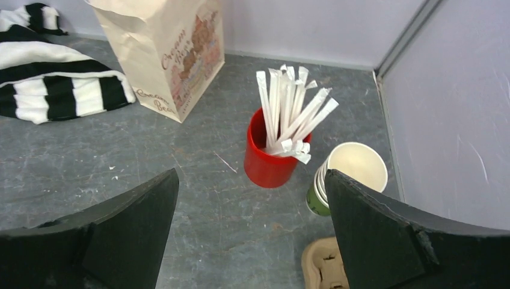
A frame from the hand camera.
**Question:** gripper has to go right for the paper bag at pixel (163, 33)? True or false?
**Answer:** false

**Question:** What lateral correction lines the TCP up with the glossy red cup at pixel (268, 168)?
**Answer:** 3 cm to the right, approximately.

